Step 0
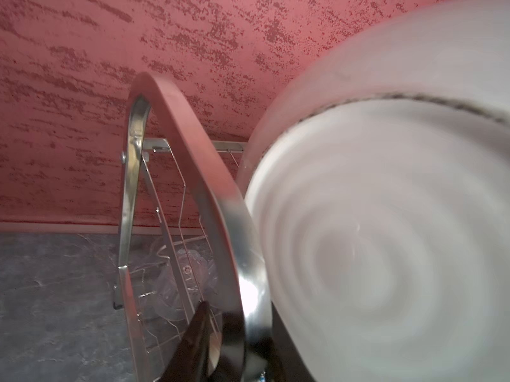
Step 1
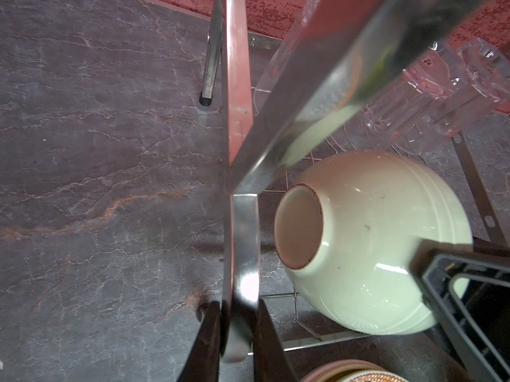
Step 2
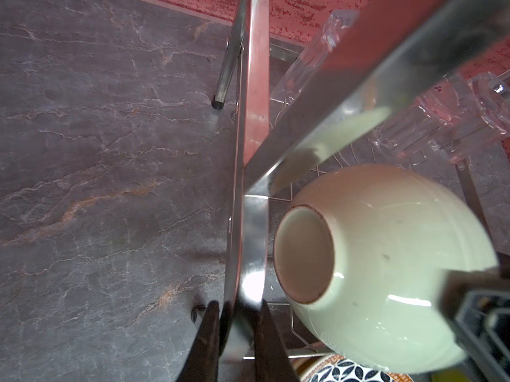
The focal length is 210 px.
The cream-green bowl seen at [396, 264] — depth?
4.3 in
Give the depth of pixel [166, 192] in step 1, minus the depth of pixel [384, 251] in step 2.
4.4 in
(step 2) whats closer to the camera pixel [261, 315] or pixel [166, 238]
Pixel [261, 315]
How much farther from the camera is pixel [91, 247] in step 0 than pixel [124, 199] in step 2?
7.9 in
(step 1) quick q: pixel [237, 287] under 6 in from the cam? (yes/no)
Yes
